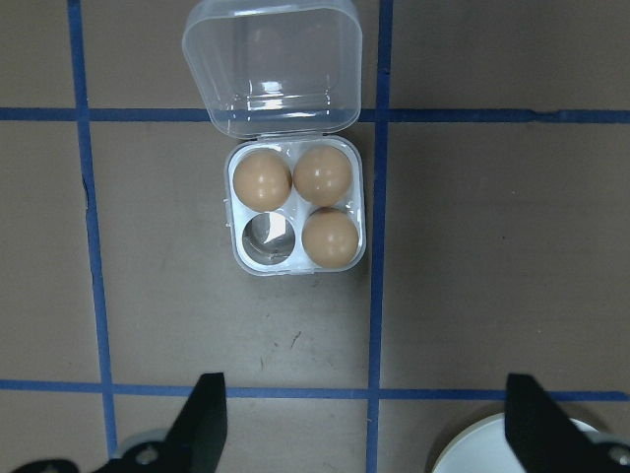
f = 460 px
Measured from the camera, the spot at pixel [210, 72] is 355 millimeters away.
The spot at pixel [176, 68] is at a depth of 357 millimeters.
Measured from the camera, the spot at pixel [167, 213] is 379 millimeters away.
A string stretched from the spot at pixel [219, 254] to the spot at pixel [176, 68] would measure 152 millimeters.
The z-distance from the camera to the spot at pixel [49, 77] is 360 millimeters.
